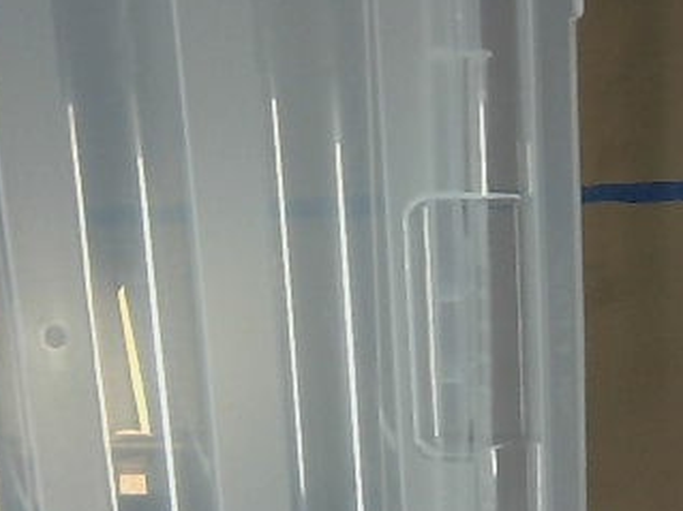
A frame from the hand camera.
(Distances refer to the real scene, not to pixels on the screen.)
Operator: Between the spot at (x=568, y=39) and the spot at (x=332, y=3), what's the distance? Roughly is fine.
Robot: Roughly 74 mm.
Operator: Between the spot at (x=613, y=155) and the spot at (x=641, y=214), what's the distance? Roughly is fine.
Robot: Roughly 33 mm.
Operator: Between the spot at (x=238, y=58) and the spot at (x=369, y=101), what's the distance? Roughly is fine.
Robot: Roughly 43 mm.
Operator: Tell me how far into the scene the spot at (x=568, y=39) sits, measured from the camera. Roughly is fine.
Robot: Maybe 295 mm.
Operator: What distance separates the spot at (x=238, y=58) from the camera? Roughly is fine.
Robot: About 316 mm from the camera.
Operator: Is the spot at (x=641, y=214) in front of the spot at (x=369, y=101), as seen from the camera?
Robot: No.
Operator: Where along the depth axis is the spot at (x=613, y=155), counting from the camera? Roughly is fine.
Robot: Close to 474 mm.
